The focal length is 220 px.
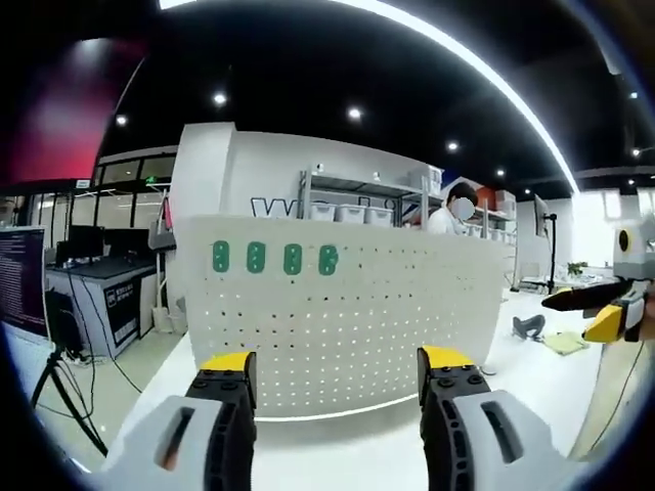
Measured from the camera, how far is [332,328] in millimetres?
325

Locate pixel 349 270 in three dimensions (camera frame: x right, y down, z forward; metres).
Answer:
(0.025, 0.031, 0.327)

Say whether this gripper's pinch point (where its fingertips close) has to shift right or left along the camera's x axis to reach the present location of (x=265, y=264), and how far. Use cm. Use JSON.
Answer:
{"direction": "left", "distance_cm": 9.2}

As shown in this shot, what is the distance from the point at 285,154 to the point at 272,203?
0.686m

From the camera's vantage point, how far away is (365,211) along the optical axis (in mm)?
2375

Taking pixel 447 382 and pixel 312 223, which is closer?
pixel 447 382

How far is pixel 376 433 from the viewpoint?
0.286 metres

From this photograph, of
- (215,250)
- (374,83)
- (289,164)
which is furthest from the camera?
(289,164)

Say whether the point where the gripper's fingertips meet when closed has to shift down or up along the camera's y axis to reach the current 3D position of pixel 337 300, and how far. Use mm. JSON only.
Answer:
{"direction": "down", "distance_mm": 26}

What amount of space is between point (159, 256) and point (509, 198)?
21.637 feet

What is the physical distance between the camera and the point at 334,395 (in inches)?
13.17

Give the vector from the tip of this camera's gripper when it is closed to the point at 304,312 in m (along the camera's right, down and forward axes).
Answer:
(-0.040, 0.042, 0.188)

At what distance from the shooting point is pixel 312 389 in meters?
0.323

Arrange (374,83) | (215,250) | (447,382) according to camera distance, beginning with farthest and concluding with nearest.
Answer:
1. (374,83)
2. (215,250)
3. (447,382)

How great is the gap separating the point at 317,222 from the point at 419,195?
2.810 meters

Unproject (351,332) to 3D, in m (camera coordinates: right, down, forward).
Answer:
(0.030, 0.135, 0.335)

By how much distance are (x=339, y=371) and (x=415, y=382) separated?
7.55 inches

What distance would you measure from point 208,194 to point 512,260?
550.3cm

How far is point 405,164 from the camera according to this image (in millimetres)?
3211

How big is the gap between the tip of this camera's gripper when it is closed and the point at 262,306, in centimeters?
20.0

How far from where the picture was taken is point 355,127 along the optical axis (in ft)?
9.067

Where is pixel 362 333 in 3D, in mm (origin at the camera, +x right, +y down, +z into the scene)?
(50, 140, 340)

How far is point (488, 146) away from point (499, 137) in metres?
0.338

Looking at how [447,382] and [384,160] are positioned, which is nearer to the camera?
[447,382]

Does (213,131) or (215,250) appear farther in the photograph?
(213,131)

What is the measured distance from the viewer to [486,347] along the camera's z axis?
45.7cm

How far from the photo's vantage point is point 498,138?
7.840 feet
